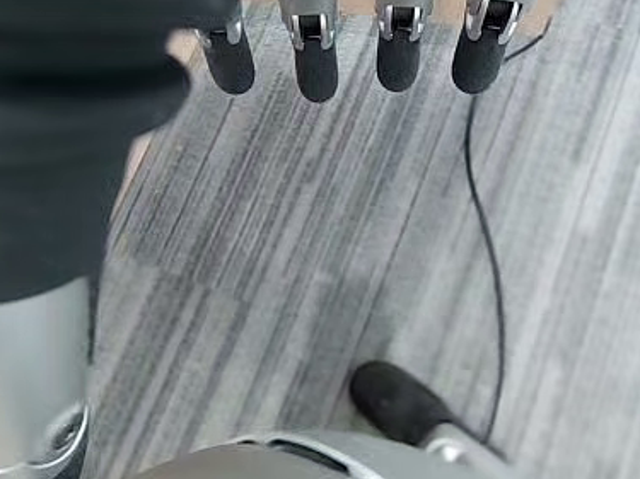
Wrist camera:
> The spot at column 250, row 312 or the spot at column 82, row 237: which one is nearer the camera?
The spot at column 82, row 237
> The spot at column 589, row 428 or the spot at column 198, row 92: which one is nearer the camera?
The spot at column 589, row 428
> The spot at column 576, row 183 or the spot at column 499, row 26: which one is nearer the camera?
The spot at column 499, row 26
